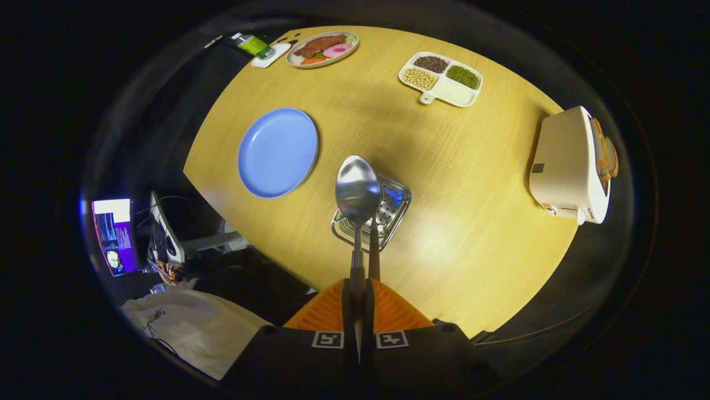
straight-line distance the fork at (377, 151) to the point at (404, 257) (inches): not in this picture
the point at (205, 215) z-depth (inches): 44.5
Euclidean the point at (291, 154)–the point at (246, 93) (inches): 12.9
plate (x, y): (278, 152)
